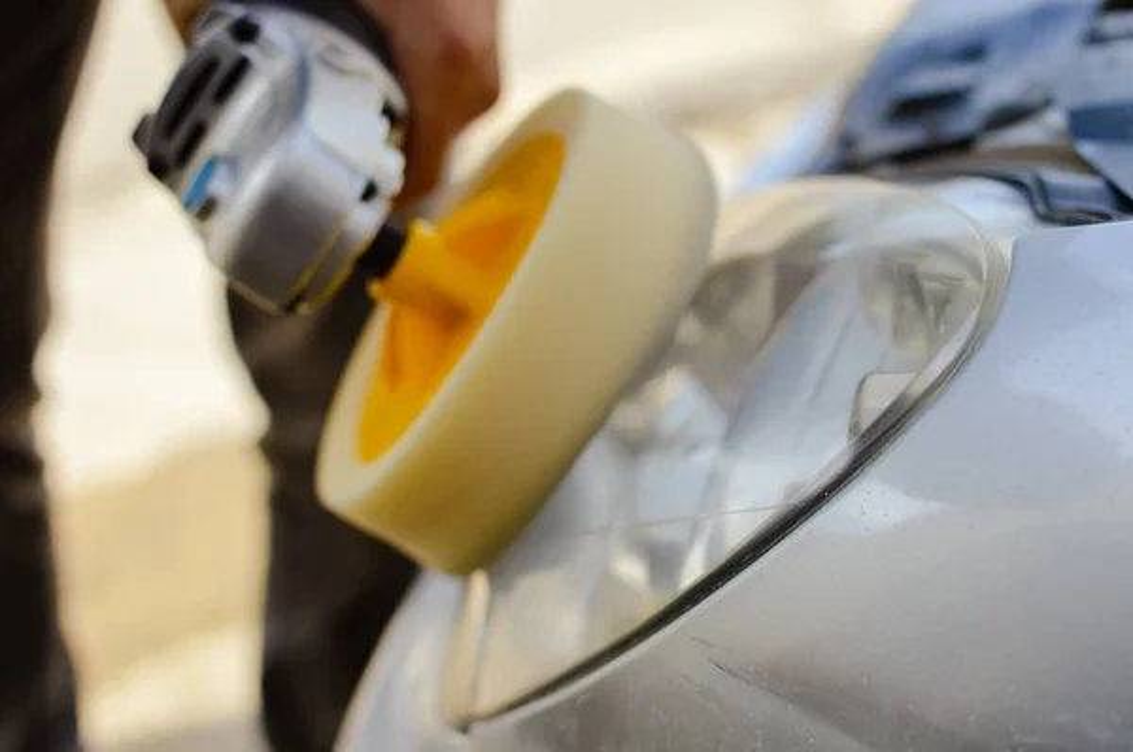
camera-to-headlight glass lens distance: 79.9 cm.
the point at x=920, y=507 depth: 70.5 cm.
viewer distance to the point at x=956, y=444: 70.6 cm.
sensor-to-point at x=752, y=418 distance: 79.2 cm.
